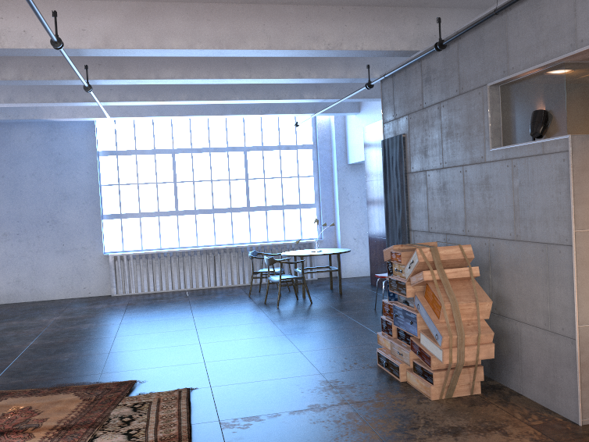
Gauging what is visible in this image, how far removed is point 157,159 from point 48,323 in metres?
4.70

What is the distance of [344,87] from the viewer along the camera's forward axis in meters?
11.9

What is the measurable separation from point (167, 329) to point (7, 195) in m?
6.09

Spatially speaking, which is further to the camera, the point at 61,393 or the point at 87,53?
the point at 87,53

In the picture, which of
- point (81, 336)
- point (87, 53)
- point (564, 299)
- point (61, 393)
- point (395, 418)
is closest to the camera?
point (564, 299)

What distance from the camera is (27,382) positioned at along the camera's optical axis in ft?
24.7

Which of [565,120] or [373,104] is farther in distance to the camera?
[373,104]

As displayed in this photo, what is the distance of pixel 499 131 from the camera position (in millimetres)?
6118

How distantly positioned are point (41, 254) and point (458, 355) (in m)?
11.0

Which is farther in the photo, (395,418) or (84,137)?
(84,137)

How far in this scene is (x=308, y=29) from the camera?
25.8ft

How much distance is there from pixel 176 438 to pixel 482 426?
229 centimetres

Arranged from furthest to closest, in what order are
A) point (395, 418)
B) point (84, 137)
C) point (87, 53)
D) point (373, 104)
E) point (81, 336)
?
point (84, 137)
point (373, 104)
point (81, 336)
point (87, 53)
point (395, 418)

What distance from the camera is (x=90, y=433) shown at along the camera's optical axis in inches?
219

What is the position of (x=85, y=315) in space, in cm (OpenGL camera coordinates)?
(-355, -161, -1212)

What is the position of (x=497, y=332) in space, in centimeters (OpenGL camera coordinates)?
(185, -102, -620)

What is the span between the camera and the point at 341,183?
49.7 ft

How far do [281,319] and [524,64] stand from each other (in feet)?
19.8

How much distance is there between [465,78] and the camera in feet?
21.6

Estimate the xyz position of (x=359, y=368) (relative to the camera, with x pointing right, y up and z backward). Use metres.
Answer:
(0.68, -1.53, -7.12)

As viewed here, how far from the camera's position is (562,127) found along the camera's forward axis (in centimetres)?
516

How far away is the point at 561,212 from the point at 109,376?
16.3 feet

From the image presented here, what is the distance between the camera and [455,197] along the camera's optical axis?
6.95 m
